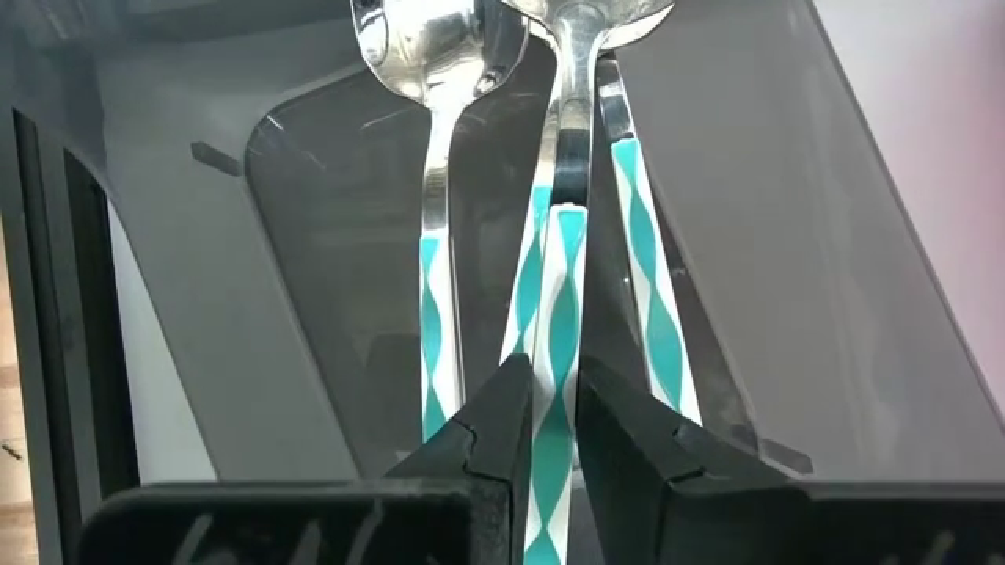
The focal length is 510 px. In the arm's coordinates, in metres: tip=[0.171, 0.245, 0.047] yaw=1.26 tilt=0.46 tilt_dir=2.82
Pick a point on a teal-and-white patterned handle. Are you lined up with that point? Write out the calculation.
Teal-and-white patterned handle: pixel (553, 298)
Spot straight below the gripper: (554, 375)
Error right in the image ≈ -0.001 m
Error up in the image ≈ 0.016 m
Image right, in the arm's axes = (cos(yaw), sin(yaw)) = (cos(1.26), sin(1.26)) = (0.306, 0.952)
Image up, in the arm's axes = (-sin(yaw), cos(yaw)) = (-0.952, 0.306)
Move = error right × image right + error up × image up = -0.001 × (0.306, 0.952) + 0.016 × (-0.952, 0.306) = (-0.016, 0.004) m
Target = tip + move = (0.171, 0.245) + (-0.016, 0.004) = (0.155, 0.249) m
Distance to move = √((-0.016)² + 0.004²) = 0.016 m
Lined up (within 0.02 m)? 0.016 < 0.02, so yes
